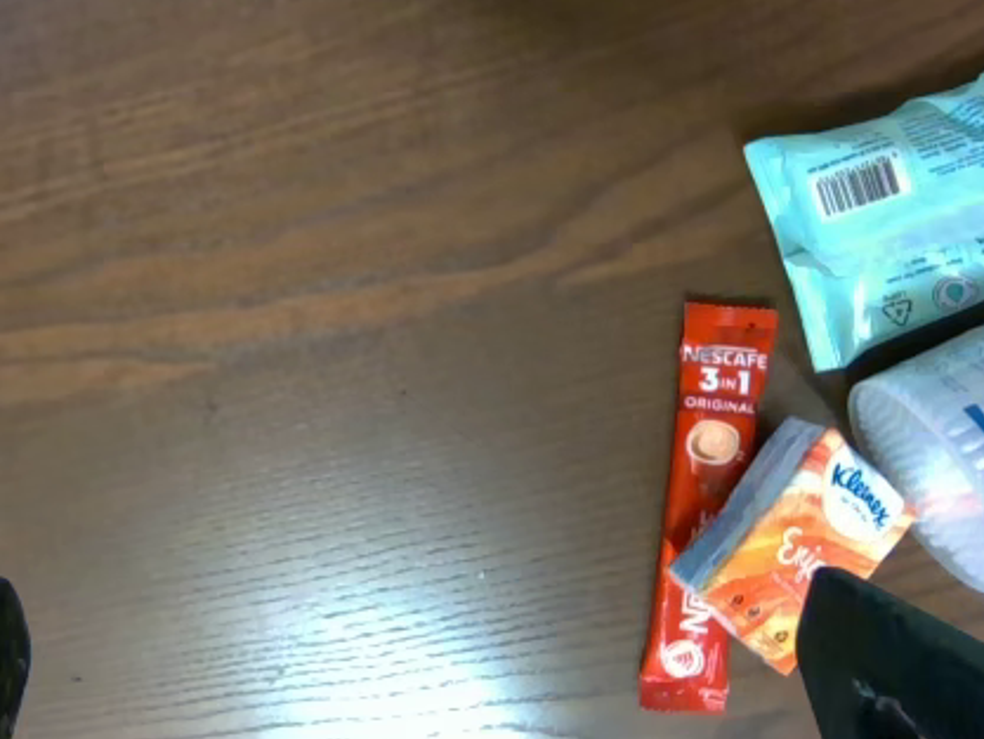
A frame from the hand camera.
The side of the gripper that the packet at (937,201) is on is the right.
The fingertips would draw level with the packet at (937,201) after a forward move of 7.2in.
